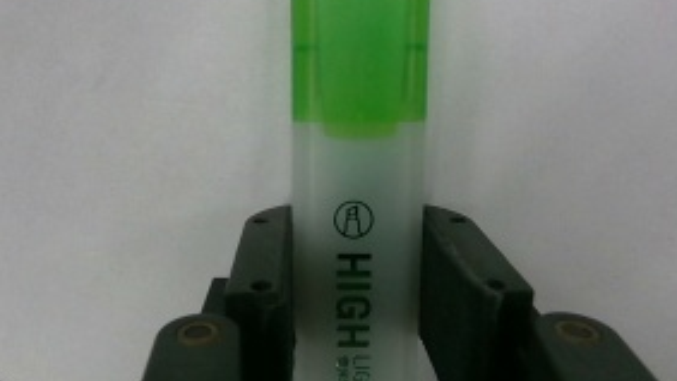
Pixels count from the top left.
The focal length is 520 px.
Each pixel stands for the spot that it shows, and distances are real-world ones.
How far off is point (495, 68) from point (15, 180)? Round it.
0.11 m
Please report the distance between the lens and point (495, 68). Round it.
0.11 m
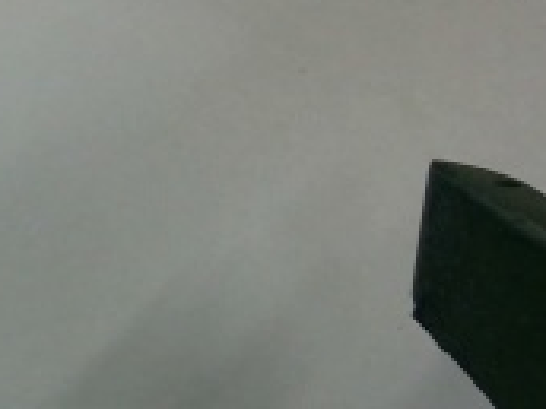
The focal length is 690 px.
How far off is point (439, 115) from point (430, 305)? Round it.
0.08 m
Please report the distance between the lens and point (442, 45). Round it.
0.19 m
